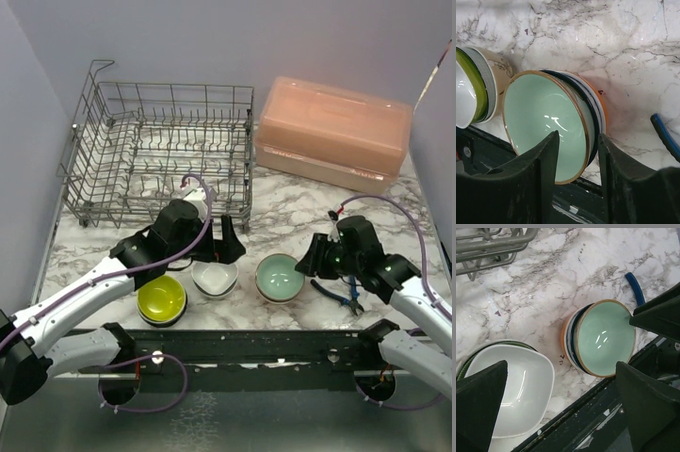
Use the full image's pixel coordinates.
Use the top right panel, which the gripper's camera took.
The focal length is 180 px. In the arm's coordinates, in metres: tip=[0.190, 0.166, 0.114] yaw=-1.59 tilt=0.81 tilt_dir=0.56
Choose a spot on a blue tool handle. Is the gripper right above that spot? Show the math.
Blue tool handle: at (669, 140)
Going straight down, the gripper lands at: (596, 126)
Error right in the image: about 0.061 m
Error up in the image: about -0.023 m
Image right, in the arm's axes = (cos(yaw), sin(yaw)) = (cos(-1.59), sin(-1.59)) = (-0.019, -1.000)
Image up, in the arm's axes = (-sin(yaw), cos(yaw)) = (1.000, -0.019)
Move = error right * image right + error up * image up = 0.061 * (-0.019, -1.000) + (-0.023) * (1.000, -0.019) = (-0.024, -0.061) m
Goal = tip + move = (0.190, 0.166) + (-0.024, -0.061) = (0.166, 0.105) m
Length of the move = sqrt((-0.024)^2 + (-0.061)^2) = 0.066 m
Lined up (within 0.02 m)? 0.066 >= 0.02, so no
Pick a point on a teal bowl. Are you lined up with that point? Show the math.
Teal bowl: at (541, 119)
Going straight down, the gripper lands at: (596, 126)
Error right in the image: about -0.082 m
Error up in the image: about -0.005 m, ignoring height (the point only appears above the landing spot because of the viewpoint)
Image right, in the arm's axes = (cos(yaw), sin(yaw)) = (cos(-1.59), sin(-1.59)) = (-0.019, -1.000)
Image up, in the arm's axes = (-sin(yaw), cos(yaw)) = (1.000, -0.019)
Move = error right * image right + error up * image up = -0.082 * (-0.019, -1.000) + (-0.005) * (1.000, -0.019) = (-0.003, 0.082) m
Goal = tip + move = (0.190, 0.166) + (-0.003, 0.082) = (0.187, 0.248) m
Length of the move = sqrt((-0.003)^2 + 0.082^2) = 0.082 m
Lined up (within 0.02 m)? 0.082 >= 0.02, so no
